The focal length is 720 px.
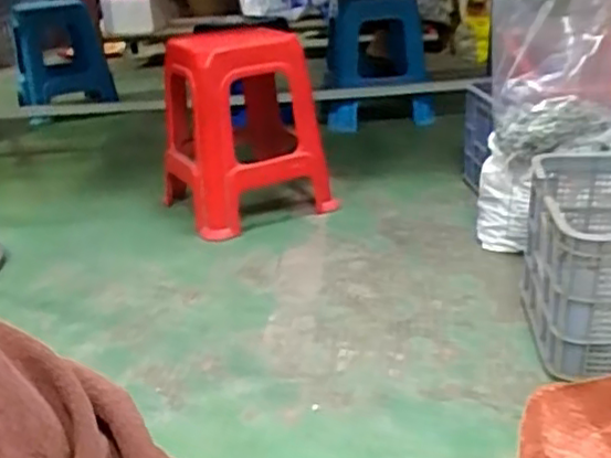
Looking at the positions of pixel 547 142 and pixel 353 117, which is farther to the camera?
pixel 353 117

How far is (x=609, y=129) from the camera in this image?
1.68 meters

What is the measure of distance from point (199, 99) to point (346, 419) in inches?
32.54

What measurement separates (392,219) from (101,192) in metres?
0.86

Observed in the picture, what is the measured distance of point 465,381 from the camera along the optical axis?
1.25 m

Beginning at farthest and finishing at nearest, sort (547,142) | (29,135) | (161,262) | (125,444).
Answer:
(29,135) → (161,262) → (547,142) → (125,444)

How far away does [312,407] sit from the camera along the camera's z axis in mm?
1201

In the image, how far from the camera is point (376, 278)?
1617mm

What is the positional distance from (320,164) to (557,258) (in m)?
0.76

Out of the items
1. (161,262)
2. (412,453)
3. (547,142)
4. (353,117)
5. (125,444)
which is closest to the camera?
(125,444)

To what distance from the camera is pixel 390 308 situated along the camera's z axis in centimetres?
148.7

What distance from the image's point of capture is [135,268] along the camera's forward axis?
168.9 cm

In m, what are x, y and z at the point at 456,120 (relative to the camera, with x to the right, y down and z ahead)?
(0.530, -0.379, 2.535)

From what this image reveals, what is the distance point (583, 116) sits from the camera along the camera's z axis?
1682 mm

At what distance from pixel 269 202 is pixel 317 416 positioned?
39.36 inches

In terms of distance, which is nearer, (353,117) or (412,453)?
(412,453)

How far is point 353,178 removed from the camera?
2.16 meters

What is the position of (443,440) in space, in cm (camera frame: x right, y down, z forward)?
(20.9, 32.1, 108.9)

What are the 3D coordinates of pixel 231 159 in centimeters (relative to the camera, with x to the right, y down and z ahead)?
(-16.8, -15.8, 164.8)

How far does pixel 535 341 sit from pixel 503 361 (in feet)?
0.28

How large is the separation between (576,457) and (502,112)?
55.72 inches

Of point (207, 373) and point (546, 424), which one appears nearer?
point (546, 424)

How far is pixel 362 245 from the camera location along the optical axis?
1.74 m
